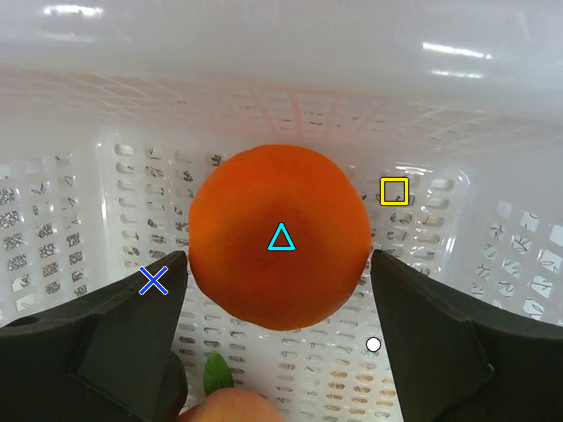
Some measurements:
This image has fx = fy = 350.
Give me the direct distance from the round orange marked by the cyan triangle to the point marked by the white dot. Roughly 11.5 cm in a straight line.
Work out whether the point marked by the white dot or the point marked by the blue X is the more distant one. The point marked by the white dot is further away.
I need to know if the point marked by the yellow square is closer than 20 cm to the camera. Yes.
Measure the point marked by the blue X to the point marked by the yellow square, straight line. Around 11.7 cm, point to point.
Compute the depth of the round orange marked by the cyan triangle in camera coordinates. The round orange marked by the cyan triangle sits about 12.6 cm away.
